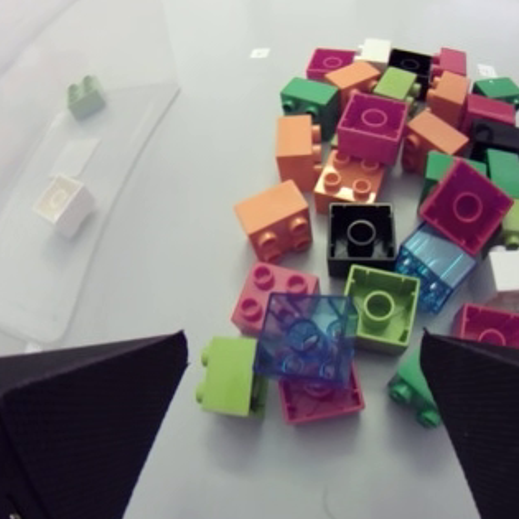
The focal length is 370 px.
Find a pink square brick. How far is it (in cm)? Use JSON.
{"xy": [467, 206], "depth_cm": 15.4}
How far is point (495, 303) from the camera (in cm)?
15.5
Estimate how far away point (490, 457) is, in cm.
6.3
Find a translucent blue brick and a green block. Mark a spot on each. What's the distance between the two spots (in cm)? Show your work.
Translucent blue brick: pixel (305, 350), depth ~ 13.2 cm
Green block: pixel (381, 290), depth ~ 16.7 cm
Offset across the image ~ 3.9 cm
Depth offset = 16.7 - 13.2 = 3.5 cm
Total distance = sqrt(offset across the image**2 + depth offset**2) = sqrt(3.9**2 + 3.5**2) = 5.2 cm
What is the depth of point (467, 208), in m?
0.155
